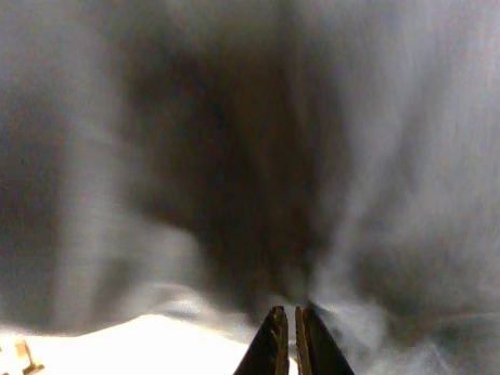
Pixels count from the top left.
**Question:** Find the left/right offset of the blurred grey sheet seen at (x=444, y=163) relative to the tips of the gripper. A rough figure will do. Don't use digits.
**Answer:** Right: thirty-five millimetres.

